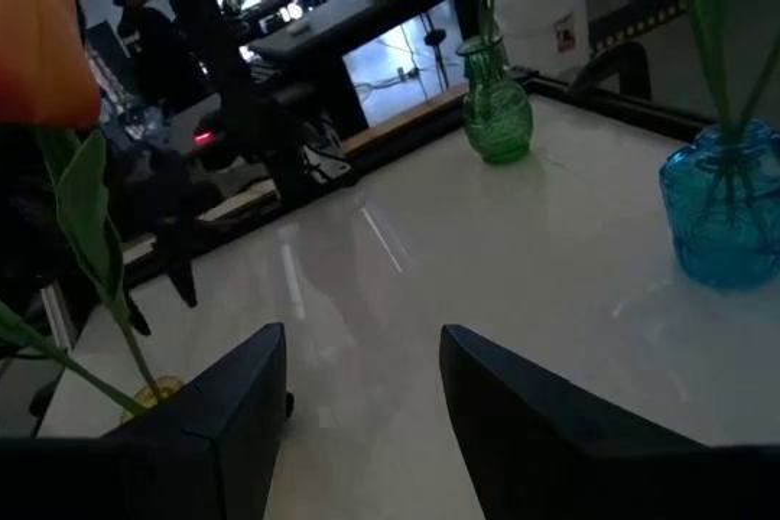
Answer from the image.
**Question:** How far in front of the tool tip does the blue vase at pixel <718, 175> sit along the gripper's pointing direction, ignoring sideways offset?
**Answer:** Roughly 6.9in.

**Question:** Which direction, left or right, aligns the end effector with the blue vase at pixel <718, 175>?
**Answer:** My answer: right.

